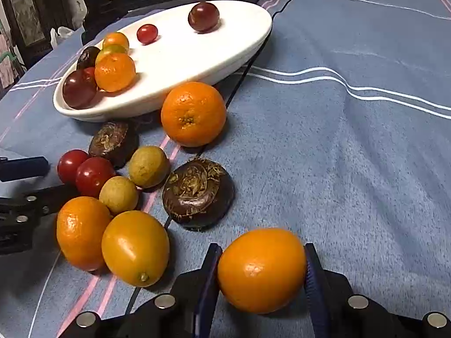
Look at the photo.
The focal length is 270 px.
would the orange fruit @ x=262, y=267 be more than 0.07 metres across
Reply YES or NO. NO
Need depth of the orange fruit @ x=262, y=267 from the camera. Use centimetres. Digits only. 9.4
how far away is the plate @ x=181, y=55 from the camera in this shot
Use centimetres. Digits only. 27.1
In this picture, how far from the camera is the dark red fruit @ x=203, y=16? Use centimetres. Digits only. 28.1
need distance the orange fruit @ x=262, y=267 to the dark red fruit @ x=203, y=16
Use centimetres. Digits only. 30.9
